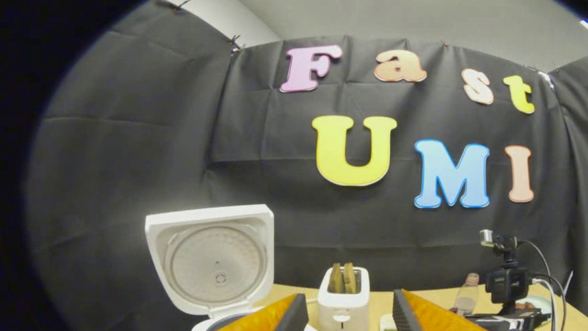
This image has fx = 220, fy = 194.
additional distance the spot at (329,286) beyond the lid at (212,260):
14.8 cm
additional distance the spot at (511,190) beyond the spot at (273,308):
53.0 cm
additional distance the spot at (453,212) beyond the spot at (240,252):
30.6 cm
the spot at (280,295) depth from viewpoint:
76.1 cm
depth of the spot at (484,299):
43.0 cm
